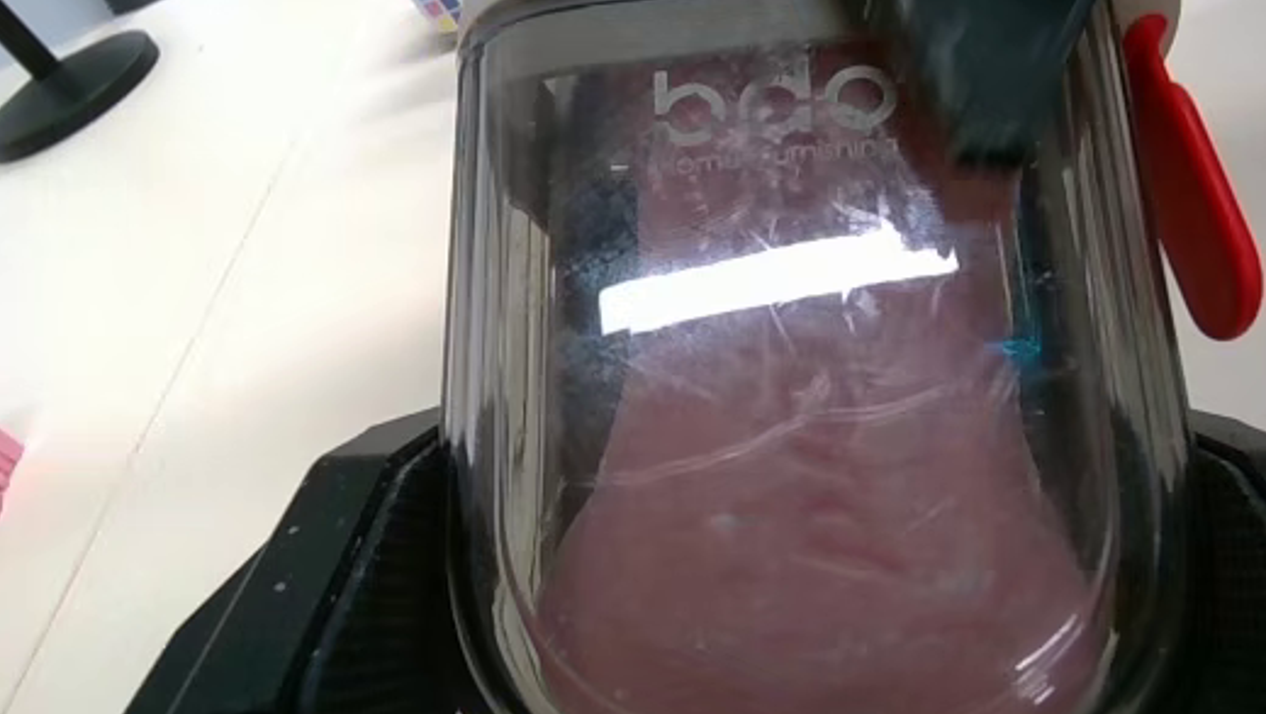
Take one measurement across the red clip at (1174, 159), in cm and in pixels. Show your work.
Physical span ≈ 2.9 cm
Edge pixels: (1125, 35), (1243, 329)
Span in pixels = √((1243 − 1125)² + (329 − 35)²) = 317 px
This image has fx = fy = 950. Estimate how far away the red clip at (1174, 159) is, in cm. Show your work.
Distance = focal length × physical span / span in pixels = 950 × 2.9 / 317 = 8.7 cm
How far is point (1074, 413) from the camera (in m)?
0.077
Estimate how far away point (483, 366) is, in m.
0.083
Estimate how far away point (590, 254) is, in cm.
8.5
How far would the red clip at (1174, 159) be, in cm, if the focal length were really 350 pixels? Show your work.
Distance = focal length × physical span / span in pixels = 350 × 2.9 / 317 = 3.2 cm
